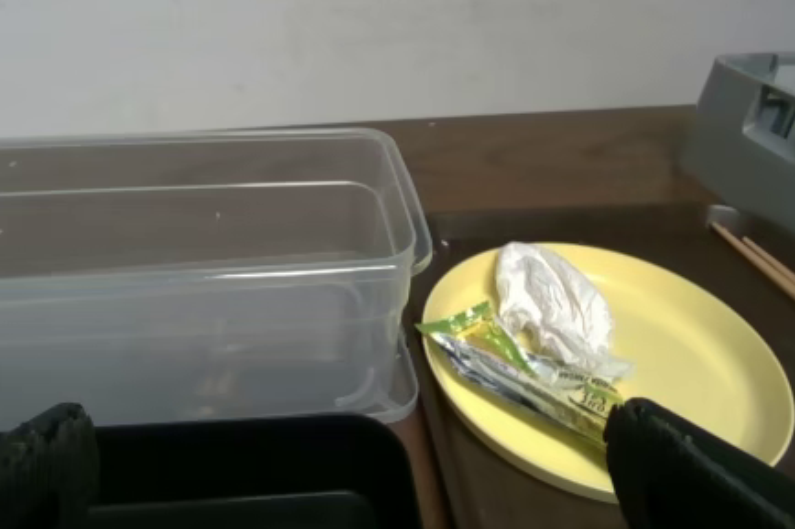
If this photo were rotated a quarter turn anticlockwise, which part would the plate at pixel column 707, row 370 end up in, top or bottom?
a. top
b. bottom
a. top
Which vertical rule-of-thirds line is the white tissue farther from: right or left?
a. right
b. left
b. left
